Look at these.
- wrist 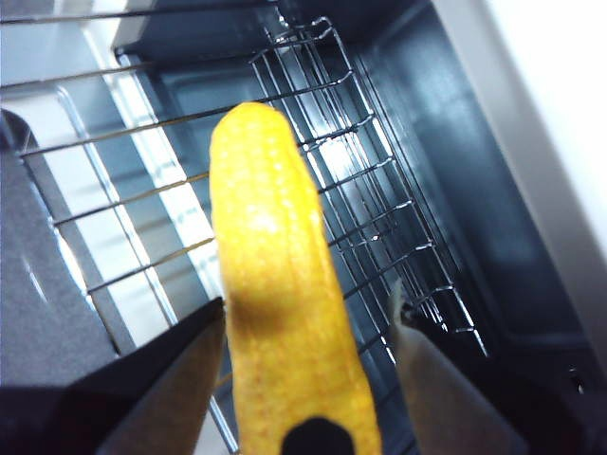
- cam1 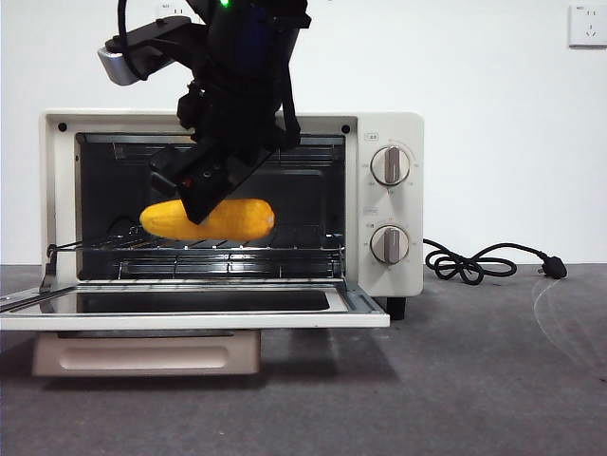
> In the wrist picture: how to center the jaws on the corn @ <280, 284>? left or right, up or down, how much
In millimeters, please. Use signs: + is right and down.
[-9, -12]
